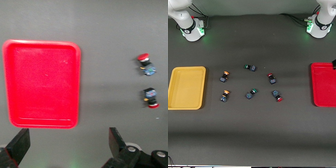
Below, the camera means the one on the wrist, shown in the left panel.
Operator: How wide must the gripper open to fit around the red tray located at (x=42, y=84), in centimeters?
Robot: 27.1 cm.
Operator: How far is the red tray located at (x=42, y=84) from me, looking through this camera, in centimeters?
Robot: 51.7 cm.
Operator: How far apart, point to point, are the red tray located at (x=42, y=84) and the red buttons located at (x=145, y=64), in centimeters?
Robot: 38.7 cm.
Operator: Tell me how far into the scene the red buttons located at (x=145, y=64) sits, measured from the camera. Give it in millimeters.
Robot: 485 mm.
